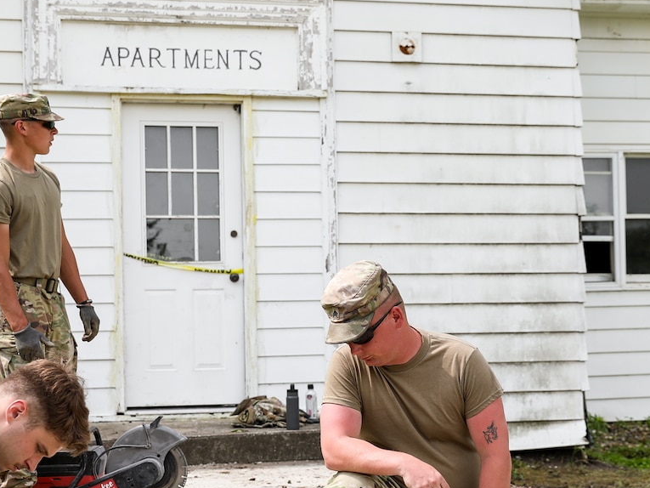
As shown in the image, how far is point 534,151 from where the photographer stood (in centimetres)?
860

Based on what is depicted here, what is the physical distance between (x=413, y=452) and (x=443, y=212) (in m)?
4.62

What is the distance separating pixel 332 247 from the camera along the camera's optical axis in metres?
8.22

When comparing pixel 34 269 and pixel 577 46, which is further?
pixel 577 46

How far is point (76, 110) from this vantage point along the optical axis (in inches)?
309

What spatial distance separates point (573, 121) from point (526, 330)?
164cm

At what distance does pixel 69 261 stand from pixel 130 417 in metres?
2.22

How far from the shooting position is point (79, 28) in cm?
790

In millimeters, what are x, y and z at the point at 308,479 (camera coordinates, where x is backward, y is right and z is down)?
(-6933, -100, 1462)

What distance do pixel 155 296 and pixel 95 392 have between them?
794 mm

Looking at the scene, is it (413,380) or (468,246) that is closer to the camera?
(413,380)

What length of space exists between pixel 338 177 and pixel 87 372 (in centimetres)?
227

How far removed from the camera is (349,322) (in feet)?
12.1

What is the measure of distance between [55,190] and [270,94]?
2.73m

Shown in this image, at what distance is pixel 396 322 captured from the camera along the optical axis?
3.76 meters

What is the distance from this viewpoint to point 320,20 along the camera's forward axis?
326 inches

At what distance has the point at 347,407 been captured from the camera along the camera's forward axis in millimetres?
3895

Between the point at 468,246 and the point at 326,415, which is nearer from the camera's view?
the point at 326,415

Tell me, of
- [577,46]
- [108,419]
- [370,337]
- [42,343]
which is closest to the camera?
[370,337]

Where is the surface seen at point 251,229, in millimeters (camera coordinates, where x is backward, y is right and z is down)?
(-8120, -530, -98)

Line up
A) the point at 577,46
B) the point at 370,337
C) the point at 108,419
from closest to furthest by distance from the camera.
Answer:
the point at 370,337 → the point at 108,419 → the point at 577,46

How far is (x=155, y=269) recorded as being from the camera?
8.03m

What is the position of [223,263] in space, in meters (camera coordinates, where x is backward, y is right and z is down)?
(-8.15, -0.73, 0.14)
